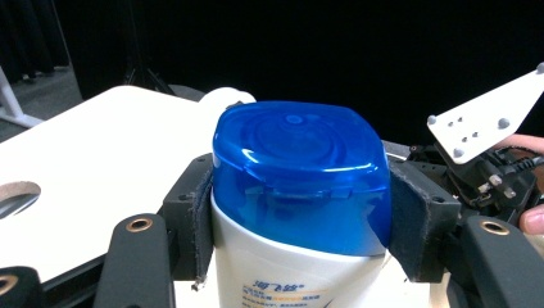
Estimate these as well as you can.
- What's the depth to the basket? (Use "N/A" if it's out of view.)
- N/A
